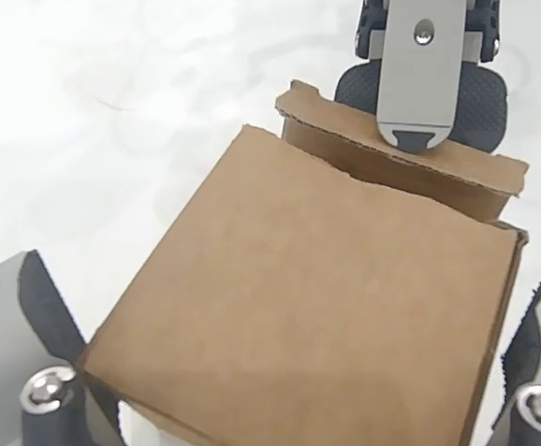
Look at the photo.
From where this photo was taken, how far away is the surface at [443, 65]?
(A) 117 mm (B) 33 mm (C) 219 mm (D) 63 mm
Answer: A
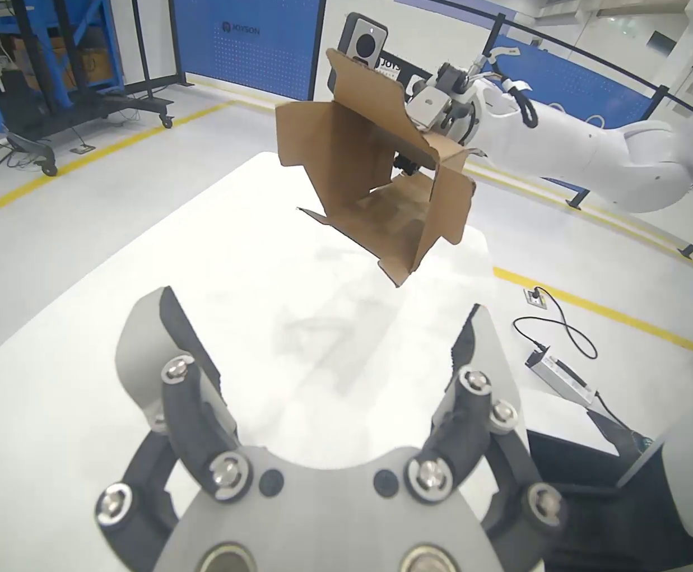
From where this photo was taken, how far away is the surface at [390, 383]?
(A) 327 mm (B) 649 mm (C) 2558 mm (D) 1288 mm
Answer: A
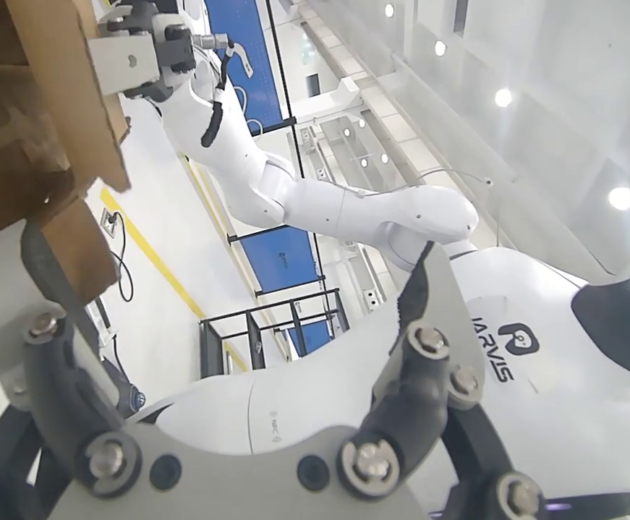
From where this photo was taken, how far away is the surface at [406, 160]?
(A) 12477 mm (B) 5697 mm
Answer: B
